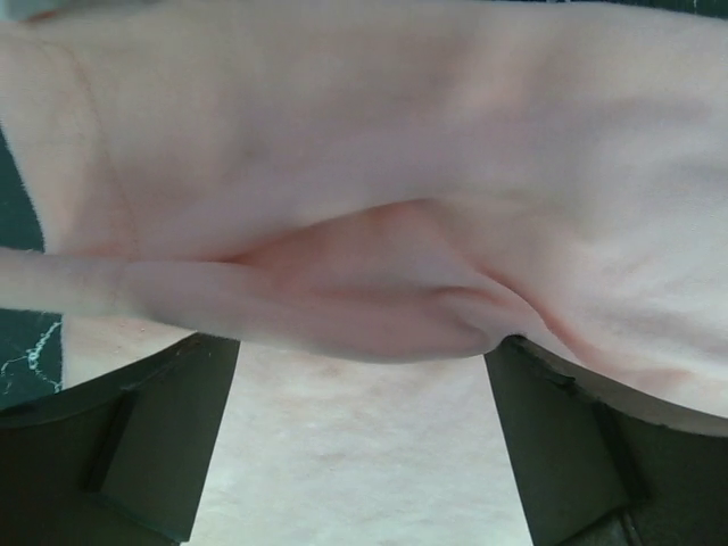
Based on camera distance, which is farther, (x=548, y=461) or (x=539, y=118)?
(x=539, y=118)

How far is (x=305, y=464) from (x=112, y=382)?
0.394ft

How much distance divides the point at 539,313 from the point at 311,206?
0.085 metres

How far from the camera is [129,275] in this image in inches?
5.30

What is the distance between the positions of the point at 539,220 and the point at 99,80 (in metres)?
0.134

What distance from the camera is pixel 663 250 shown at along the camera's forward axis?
0.140 m

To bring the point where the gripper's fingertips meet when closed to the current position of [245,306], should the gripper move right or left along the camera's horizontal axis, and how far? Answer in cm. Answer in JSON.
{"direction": "left", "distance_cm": 3.6}

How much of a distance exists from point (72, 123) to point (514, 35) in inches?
4.93

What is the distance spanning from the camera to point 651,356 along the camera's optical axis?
0.522ft

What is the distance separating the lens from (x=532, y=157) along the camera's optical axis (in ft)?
0.420

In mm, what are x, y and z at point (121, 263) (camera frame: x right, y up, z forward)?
(-76, 4, 137)

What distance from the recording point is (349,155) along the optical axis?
12.7 cm

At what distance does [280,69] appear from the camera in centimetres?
11.9

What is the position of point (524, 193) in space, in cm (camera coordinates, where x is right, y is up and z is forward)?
(4.8, 2.5, 13.3)

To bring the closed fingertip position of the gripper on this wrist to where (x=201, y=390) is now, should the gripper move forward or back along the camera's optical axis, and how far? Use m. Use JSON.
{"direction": "back", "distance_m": 0.032}

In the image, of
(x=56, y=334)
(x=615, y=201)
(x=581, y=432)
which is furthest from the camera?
(x=56, y=334)

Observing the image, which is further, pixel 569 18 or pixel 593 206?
pixel 593 206

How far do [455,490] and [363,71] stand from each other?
6.94 inches

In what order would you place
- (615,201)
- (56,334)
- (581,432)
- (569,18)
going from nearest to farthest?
(581,432)
(569,18)
(615,201)
(56,334)

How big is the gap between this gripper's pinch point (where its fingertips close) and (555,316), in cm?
6.7

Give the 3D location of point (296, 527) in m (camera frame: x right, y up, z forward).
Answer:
(-0.034, -0.121, 0.213)

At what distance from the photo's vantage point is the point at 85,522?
7.3 centimetres

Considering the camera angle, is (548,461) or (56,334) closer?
(548,461)

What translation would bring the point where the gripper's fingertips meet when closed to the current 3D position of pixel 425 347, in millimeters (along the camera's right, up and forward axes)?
(22, -4, 0)

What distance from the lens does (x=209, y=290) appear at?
0.136 m

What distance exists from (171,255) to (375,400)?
92 mm

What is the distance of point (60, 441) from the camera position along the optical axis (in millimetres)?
65
